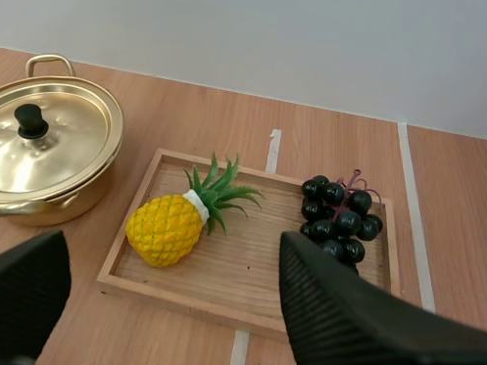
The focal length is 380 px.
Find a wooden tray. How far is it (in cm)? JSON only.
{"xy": [224, 284], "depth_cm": 34.7}
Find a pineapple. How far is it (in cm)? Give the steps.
Position in the image: (163, 230)
Edge pixels: (133, 247), (230, 185)
Size in pixels = sqrt((230 - 133)^2 + (247 - 185)^2) = 115 px
Real size: about 10.3 cm
Depth = focal length * real size / size in pixels = 380 * 10.3 / 115 = 34.0 cm
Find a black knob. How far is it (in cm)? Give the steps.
Position in the image: (32, 126)
Edge pixels: (27, 104), (35, 138)
Size in pixels = sqrt((35 - 27)^2 + (138 - 104)^2) = 35 px
Real size: about 3.2 cm
Depth = focal length * real size / size in pixels = 380 * 3.2 / 35 = 34.7 cm
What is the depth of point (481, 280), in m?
0.37
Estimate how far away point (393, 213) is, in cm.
41.6
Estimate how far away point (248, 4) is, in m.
0.44
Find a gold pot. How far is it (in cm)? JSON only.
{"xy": [30, 151], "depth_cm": 35.3}
